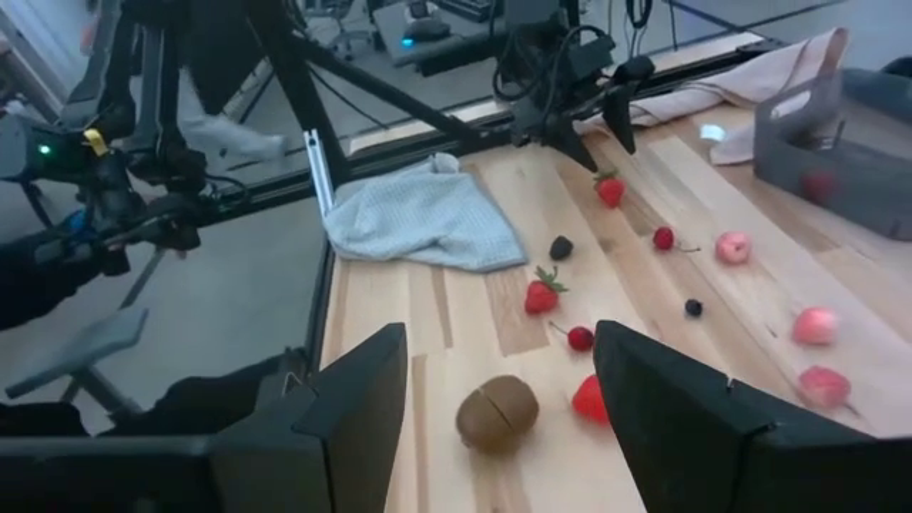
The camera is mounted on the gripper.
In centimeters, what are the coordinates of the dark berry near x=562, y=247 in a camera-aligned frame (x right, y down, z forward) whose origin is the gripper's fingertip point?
(10.3, -3.3, 39.5)
